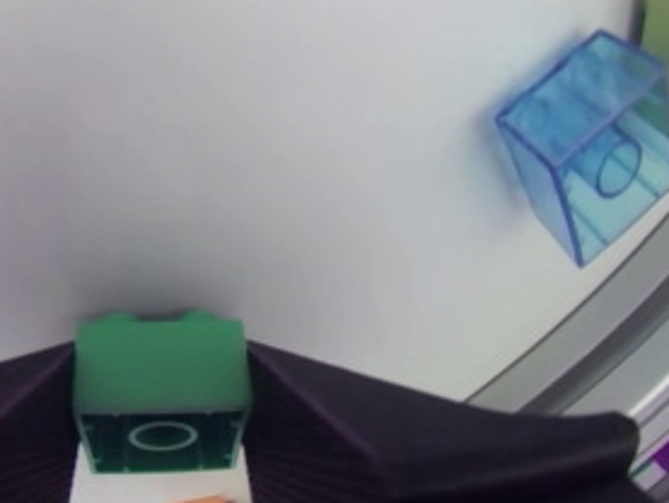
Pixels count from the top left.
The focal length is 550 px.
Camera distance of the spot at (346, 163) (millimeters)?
100 millimeters
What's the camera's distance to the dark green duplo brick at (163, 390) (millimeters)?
88 millimeters
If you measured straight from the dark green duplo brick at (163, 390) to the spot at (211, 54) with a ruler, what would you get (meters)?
0.056 meters
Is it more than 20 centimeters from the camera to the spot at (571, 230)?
No
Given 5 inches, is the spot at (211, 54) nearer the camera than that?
Yes
